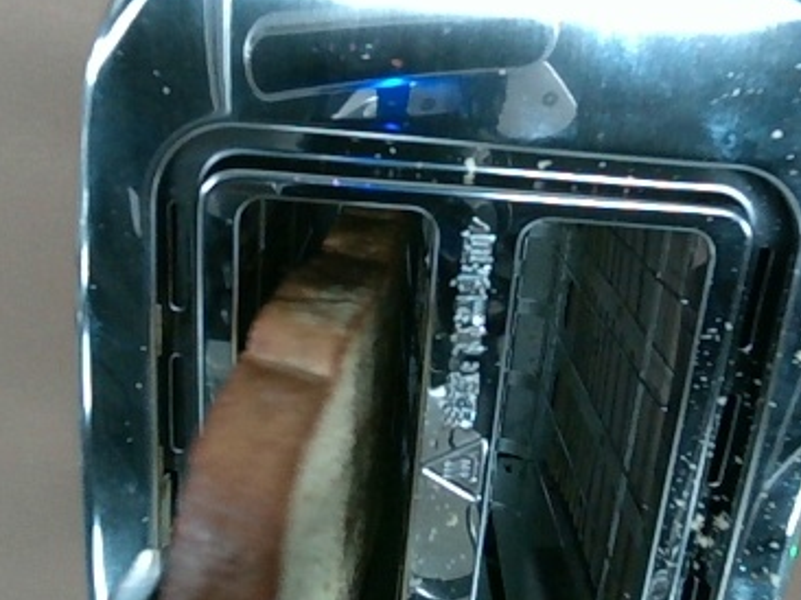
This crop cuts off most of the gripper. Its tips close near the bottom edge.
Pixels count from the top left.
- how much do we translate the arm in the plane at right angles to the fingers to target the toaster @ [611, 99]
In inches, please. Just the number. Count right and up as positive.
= 1.8, 3.6
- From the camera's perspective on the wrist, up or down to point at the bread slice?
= up
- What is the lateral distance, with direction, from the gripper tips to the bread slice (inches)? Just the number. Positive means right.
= -0.4
